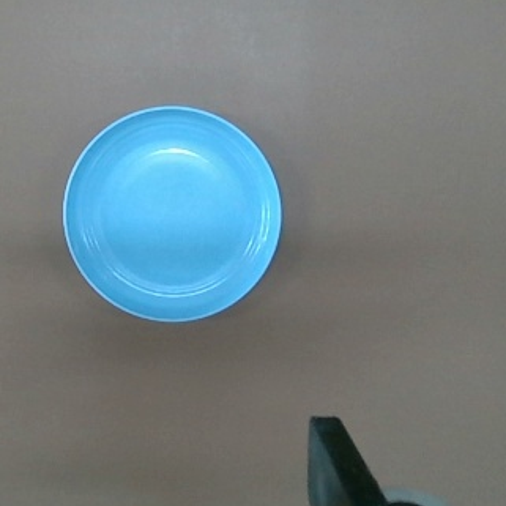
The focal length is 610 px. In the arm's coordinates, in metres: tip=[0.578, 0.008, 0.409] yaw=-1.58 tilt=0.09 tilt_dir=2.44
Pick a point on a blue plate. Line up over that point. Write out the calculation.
Blue plate: pixel (172, 213)
Spot straight below the gripper: (183, 197)
Offset right in the picture ~ -0.011 m
Offset up in the picture ~ -0.015 m
Picture right, in the arm's axes = (cos(yaw), sin(yaw)) = (cos(-1.58), sin(-1.58)) = (-0.009, -1.000)
Picture up, in the arm's axes = (-sin(yaw), cos(yaw)) = (1.000, -0.009)
Move = offset right * picture right + offset up * picture up = -0.011 * (-0.009, -1.000) + (-0.015) * (1.000, -0.009) = (-0.015, 0.011) m
Target = tip + move = (0.578, 0.008) + (-0.015, 0.011) = (0.563, 0.019) m
Distance to move = sqrt((-0.015)**2 + 0.011**2) = 0.019 m
Lined up before the move (within 0.02 m)? 0.019 < 0.02, so yes
